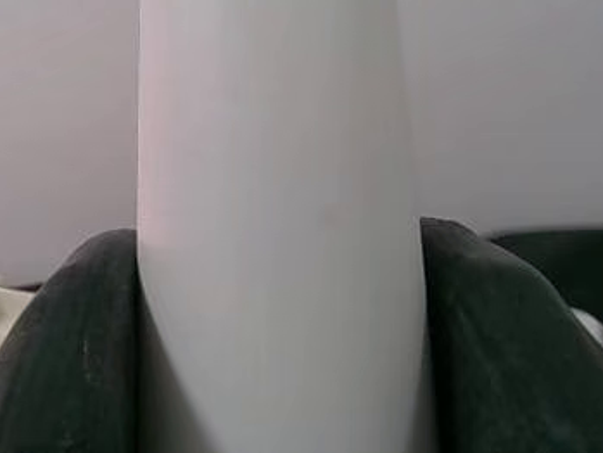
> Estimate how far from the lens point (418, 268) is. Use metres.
0.078m
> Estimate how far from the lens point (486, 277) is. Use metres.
0.074m
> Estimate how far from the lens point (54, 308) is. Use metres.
0.069m
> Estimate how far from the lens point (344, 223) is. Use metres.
0.073m
